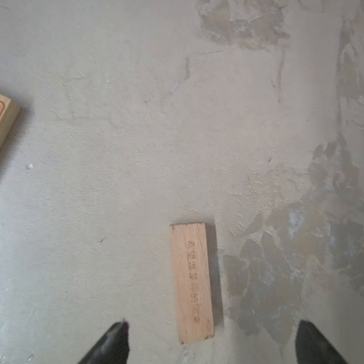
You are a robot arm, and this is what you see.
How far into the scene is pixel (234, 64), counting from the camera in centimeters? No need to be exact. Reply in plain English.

Around 21 cm.

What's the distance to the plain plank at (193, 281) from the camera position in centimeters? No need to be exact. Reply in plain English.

About 18 cm.

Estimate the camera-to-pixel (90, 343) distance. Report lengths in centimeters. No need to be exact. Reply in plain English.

Close to 18 cm.

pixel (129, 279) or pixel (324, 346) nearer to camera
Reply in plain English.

Pixel (324, 346).

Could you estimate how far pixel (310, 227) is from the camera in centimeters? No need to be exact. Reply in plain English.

Somewhere near 21 cm.

